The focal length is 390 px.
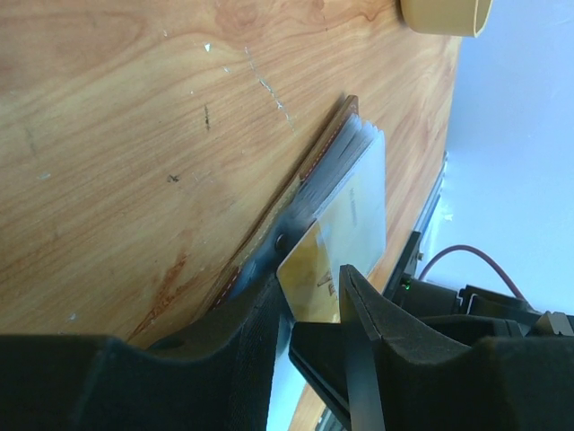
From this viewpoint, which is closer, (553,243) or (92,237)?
(92,237)

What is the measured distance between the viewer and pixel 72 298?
0.080 meters

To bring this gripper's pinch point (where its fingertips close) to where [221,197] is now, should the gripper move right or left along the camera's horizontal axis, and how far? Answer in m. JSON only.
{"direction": "left", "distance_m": 0.027}

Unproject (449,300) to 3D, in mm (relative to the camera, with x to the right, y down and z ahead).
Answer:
(164, 85, 380)

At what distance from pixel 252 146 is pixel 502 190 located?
61.2 centimetres

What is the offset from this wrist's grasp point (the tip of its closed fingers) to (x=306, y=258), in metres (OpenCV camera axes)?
(0.000, -0.003, 0.002)

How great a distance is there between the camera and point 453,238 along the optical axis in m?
0.708

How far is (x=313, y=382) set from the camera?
15.0 cm

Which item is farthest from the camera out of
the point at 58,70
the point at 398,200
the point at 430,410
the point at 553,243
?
the point at 553,243

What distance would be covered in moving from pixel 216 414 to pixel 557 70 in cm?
60.3

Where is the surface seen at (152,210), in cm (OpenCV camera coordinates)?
(-3.2, -0.1, 9.3)

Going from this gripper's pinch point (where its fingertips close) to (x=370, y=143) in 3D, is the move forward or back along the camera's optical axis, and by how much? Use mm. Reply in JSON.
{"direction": "forward", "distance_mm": 21}

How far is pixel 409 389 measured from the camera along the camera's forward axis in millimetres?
49

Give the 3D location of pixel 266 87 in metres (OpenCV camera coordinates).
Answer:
(-0.006, -0.040, 0.124)

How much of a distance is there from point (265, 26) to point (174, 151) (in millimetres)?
50

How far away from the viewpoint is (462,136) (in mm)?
598

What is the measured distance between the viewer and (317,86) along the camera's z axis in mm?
154

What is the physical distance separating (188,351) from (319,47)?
123mm

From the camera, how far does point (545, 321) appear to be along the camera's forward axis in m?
0.125

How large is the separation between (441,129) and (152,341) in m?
0.473

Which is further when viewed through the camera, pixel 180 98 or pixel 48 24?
pixel 180 98

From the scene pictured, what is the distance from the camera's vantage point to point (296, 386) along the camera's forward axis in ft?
0.609

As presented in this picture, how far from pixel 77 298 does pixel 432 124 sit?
1.359 ft

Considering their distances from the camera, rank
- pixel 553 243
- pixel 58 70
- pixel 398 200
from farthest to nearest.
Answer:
pixel 553 243 > pixel 398 200 > pixel 58 70

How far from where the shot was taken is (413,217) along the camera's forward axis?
44.0 cm

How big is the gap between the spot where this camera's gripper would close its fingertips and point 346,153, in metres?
0.052

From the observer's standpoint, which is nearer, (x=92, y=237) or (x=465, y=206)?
(x=92, y=237)
